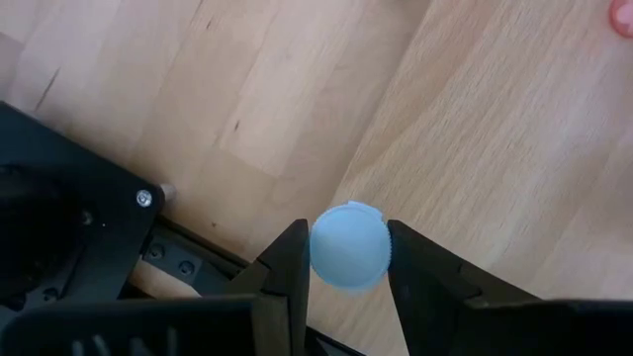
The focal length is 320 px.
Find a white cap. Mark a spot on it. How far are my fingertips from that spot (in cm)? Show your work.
Where the fingertips would meet: pixel (349, 237), depth: about 11.0 cm
White cap: pixel (350, 238), depth: about 10.3 cm
Forward = object depth - fingertip depth = 10.3 - 11.0 = -0.7 cm
Right of the fingertips: about 0.0 cm
Down from the fingertips: about 0.0 cm
Distance = sqrt(forward^2 + right^2 + down^2) = sqrt((-0.7)^2 + 0.0^2 + 0.0^2) = 0.7 cm
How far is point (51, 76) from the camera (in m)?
0.209
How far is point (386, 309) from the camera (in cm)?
16.3
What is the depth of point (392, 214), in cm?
15.8
